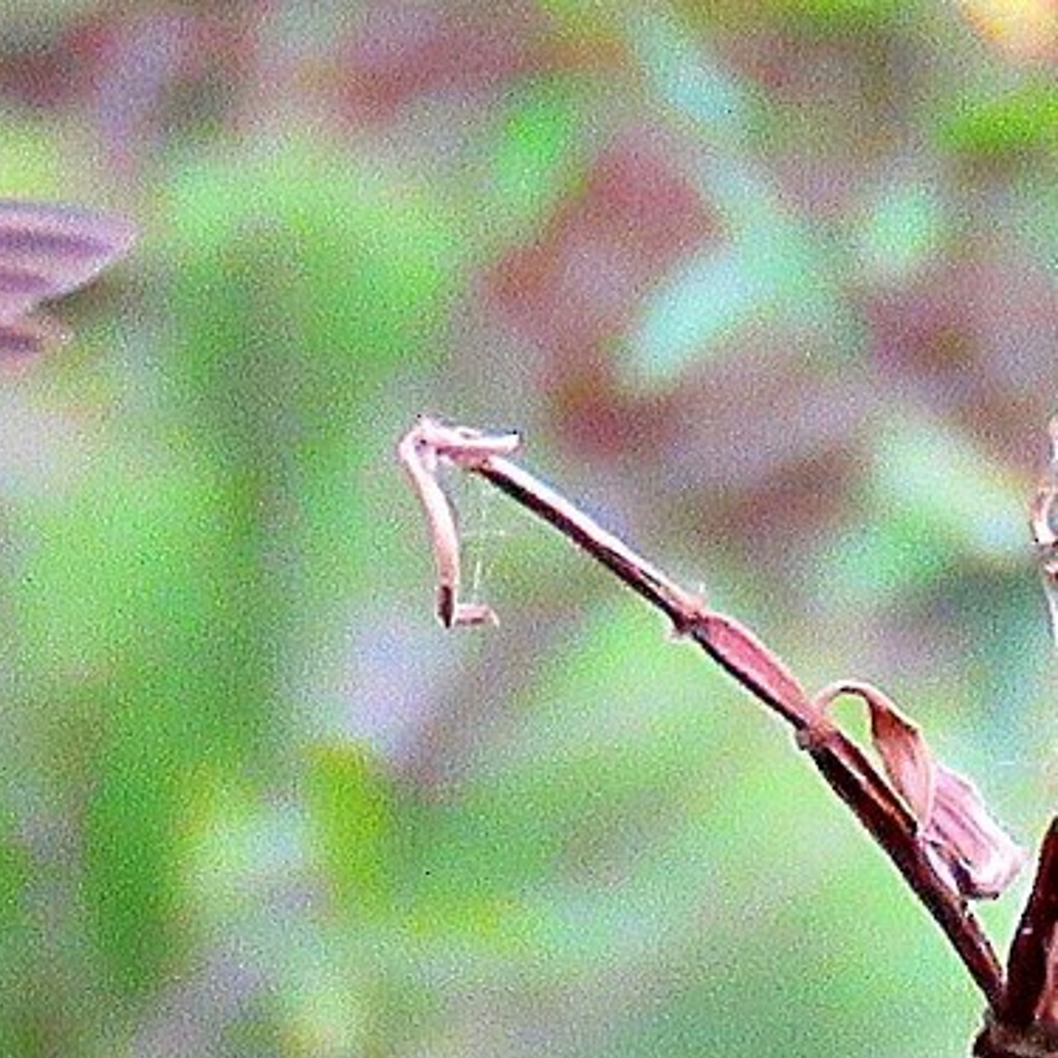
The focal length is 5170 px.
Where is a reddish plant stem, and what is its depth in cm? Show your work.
Pixel: (715, 641)
Edges: (421, 421), (997, 963)
Size in the image = √((997 − 421)² + (963 − 421)²) = 791 px
Actual size ≈ 6.1 cm
Distance = focal length × actual size ÷ size in the image = 5170 × 6.1 ÷ 791 = 39.9 cm
